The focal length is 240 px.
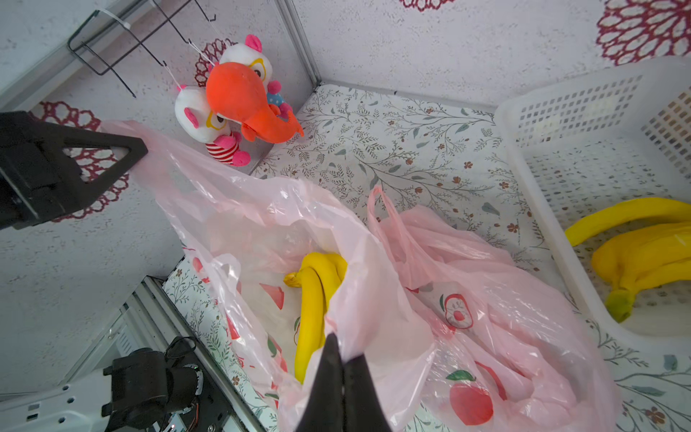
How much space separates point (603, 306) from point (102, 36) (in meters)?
0.79

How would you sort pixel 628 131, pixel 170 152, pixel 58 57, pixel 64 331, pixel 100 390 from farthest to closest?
pixel 64 331
pixel 628 131
pixel 58 57
pixel 100 390
pixel 170 152

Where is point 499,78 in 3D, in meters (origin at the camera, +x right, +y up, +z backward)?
(0.333, 0.263, -0.513)

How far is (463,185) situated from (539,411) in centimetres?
32.9

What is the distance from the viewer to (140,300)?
60.0cm

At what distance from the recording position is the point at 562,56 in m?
0.43

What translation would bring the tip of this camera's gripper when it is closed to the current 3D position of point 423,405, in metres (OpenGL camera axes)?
(0.112, -0.202, -0.240)

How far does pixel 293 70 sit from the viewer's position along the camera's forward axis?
0.75 metres

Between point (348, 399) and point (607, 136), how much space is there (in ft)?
2.02

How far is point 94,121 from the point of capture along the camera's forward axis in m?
0.46

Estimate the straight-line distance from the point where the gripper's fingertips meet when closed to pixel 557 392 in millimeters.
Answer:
314

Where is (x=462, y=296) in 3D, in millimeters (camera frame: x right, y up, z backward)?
(174, -115, -351)

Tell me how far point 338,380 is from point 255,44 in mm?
668

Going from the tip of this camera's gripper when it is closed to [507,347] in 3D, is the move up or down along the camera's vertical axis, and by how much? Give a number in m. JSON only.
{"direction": "down", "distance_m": 0.111}

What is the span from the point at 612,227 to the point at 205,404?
721mm

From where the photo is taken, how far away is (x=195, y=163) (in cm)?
24.5

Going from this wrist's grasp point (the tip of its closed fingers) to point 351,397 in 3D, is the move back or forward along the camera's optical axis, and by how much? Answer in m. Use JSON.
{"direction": "back", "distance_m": 0.032}

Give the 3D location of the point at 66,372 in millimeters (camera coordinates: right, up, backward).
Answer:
(-643, -348, -561)

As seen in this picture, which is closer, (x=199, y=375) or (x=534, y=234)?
(x=534, y=234)

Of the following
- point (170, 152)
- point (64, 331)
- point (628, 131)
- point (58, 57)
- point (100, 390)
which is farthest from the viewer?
point (64, 331)

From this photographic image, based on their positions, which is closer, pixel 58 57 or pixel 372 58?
pixel 58 57

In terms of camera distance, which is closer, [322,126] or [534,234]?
[534,234]

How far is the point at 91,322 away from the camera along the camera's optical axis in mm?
571

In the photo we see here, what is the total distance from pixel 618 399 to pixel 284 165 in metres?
0.67

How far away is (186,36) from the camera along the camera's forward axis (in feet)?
1.66

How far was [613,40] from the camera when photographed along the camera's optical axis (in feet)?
1.24

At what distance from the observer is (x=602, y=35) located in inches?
14.94
